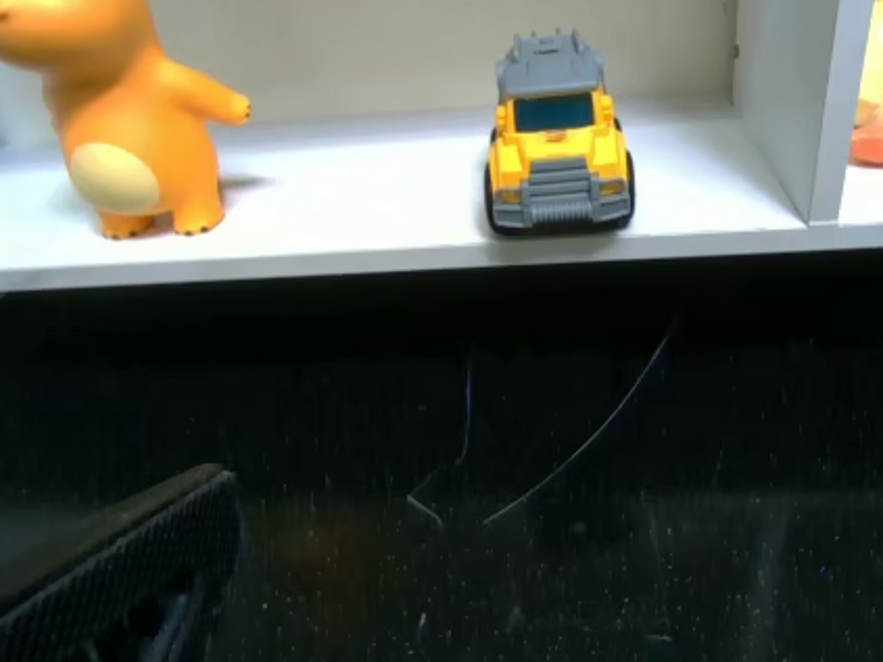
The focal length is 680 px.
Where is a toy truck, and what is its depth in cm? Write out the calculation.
Pixel: (558, 178)
Edge pixels: (548, 37), (562, 230)
Size in the image = sqrt((562 - 548)^2 + (230 - 37)^2) = 194 px
Real size ≈ 8.3 cm
Depth = focal length * real size / size in the image = 680 * 8.3 / 194 = 29.1 cm
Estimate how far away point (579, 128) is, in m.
0.27
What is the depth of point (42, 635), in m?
0.06
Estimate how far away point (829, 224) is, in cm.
28.2
